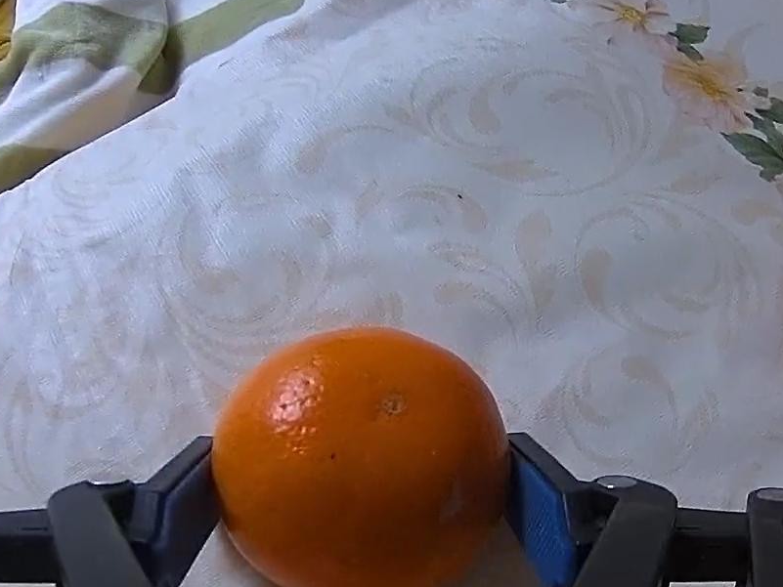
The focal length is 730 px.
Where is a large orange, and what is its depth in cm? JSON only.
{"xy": [360, 451], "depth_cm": 11.6}
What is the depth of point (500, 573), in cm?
14.8
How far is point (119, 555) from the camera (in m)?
0.083
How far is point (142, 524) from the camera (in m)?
0.102
